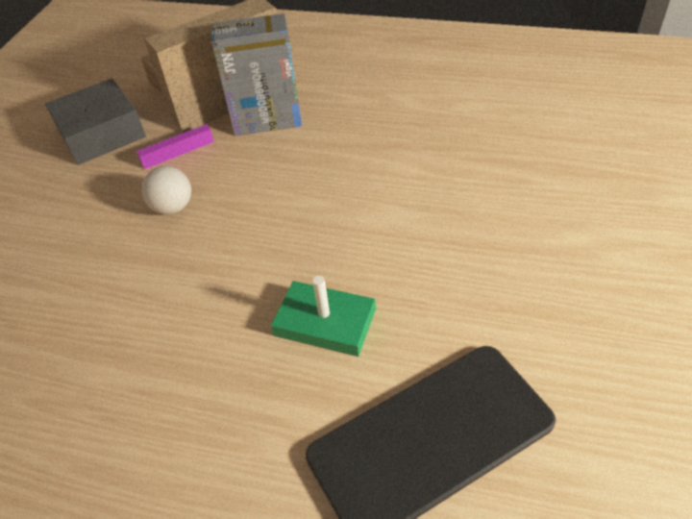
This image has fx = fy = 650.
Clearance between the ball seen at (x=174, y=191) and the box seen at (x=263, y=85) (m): 0.082
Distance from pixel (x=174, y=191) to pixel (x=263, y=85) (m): 0.130
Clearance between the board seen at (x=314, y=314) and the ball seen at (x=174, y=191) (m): 0.127
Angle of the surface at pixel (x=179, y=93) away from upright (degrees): 0
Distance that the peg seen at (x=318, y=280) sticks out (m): 0.037
